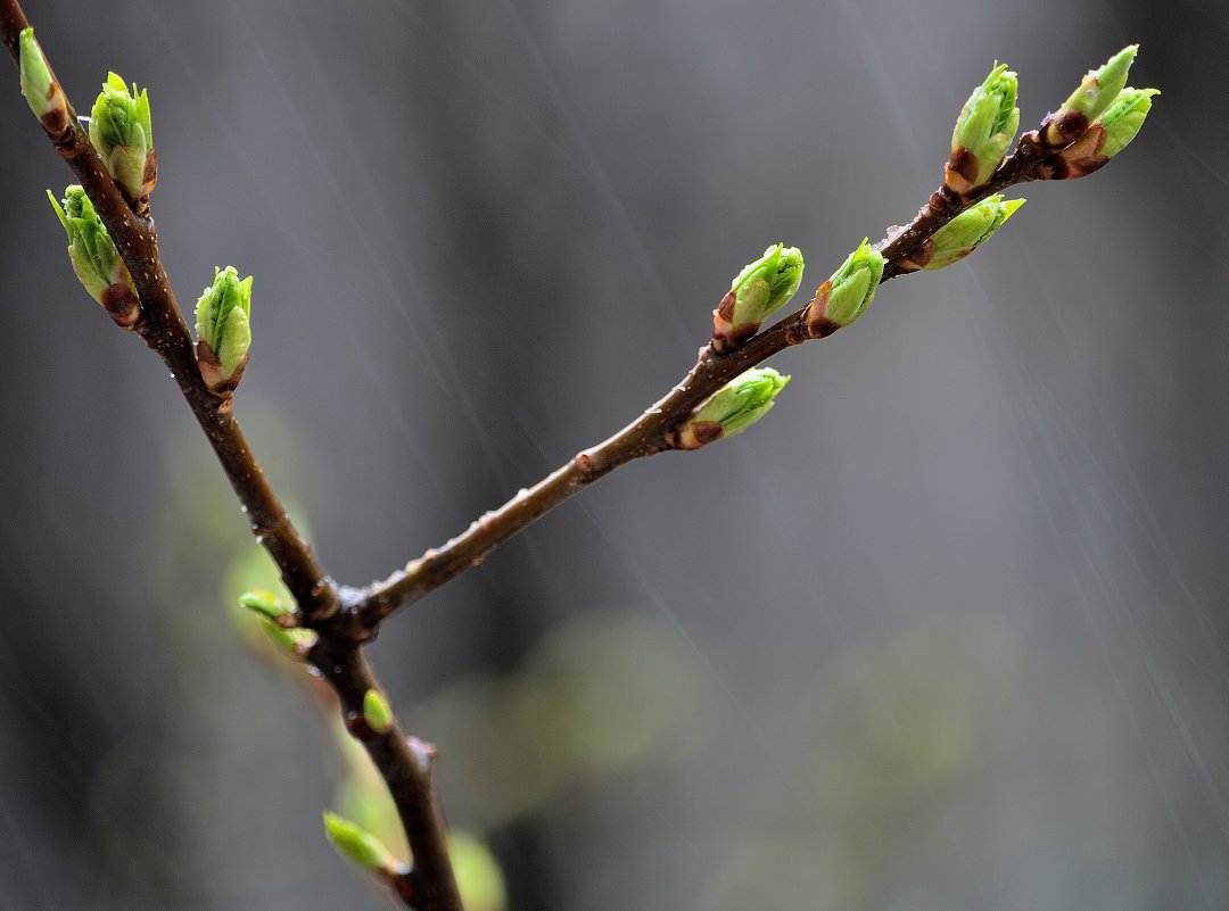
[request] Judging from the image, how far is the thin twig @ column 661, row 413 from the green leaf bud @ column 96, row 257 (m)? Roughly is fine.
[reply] 0.04 m.
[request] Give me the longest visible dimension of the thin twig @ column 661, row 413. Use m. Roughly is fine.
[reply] 0.06 m.
